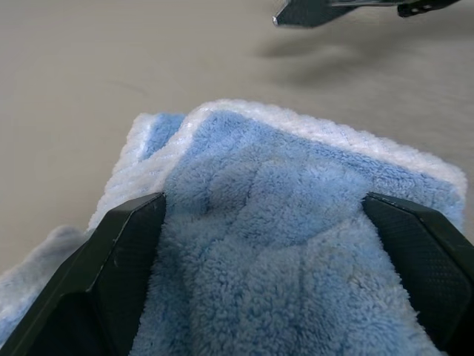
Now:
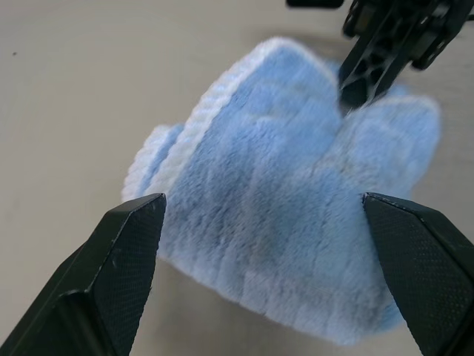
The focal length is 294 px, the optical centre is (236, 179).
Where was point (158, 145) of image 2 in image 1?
moved
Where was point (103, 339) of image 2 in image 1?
on the gripper
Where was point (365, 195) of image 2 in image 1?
on the gripper
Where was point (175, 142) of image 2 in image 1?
moved
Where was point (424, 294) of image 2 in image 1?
on the gripper
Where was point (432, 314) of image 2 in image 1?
on the gripper
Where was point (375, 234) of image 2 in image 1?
on the gripper
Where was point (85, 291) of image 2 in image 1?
on the gripper
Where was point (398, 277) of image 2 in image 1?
on the gripper
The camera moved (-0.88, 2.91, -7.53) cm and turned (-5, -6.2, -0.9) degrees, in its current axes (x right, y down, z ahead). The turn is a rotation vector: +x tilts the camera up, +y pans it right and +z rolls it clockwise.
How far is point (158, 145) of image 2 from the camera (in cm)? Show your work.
Same point in image 1: it moved, so can't triangulate
Depth ≈ 12.4 cm
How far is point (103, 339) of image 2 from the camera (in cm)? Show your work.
Same point in image 1: it moves with the camera, so can't triangulate
Depth ≈ 6.0 cm
